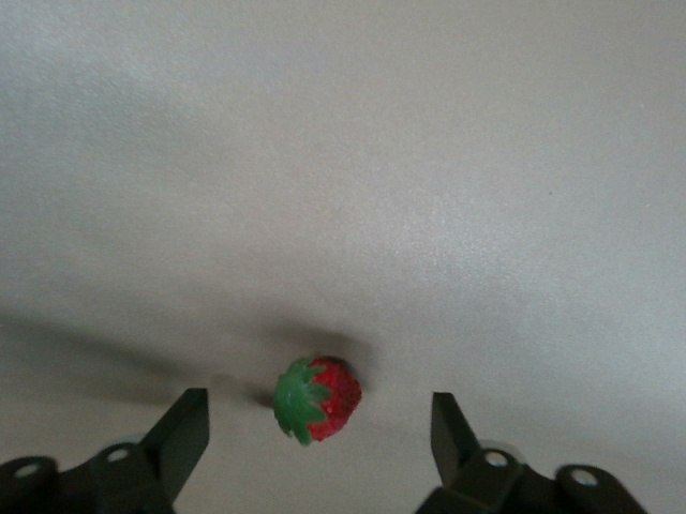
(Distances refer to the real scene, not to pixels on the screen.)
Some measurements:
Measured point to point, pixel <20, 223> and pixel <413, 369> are 6.1 inches apart.
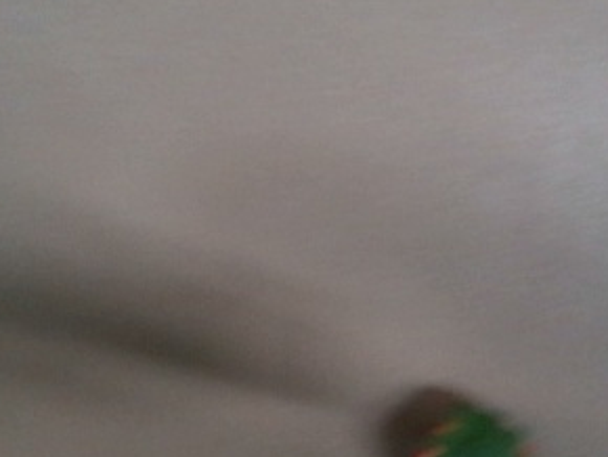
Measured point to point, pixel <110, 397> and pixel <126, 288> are 1.2 inches apart.
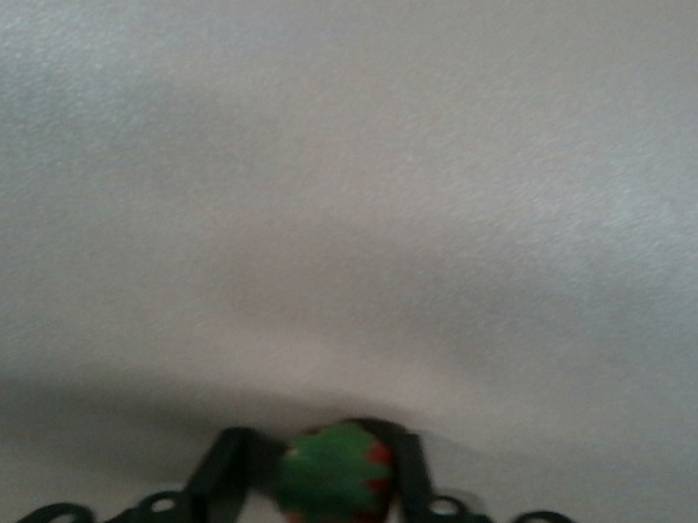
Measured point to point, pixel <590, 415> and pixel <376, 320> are 2.7 inches apart.
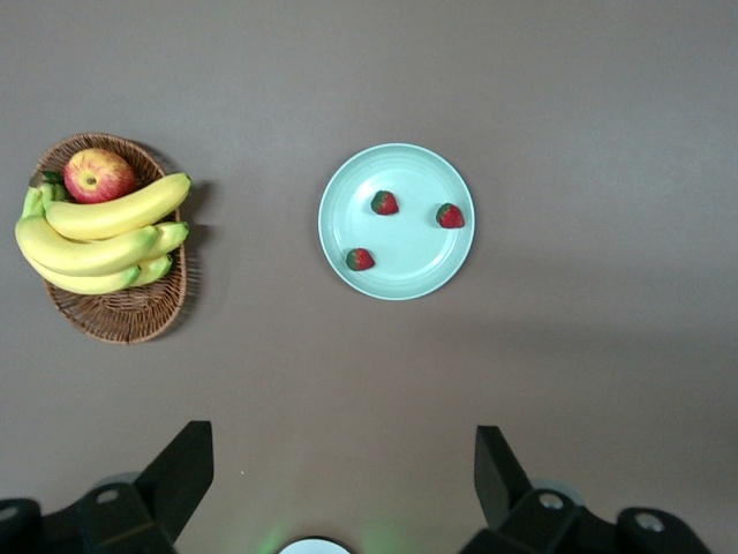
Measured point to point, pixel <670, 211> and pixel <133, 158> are 27.4 inches apart.
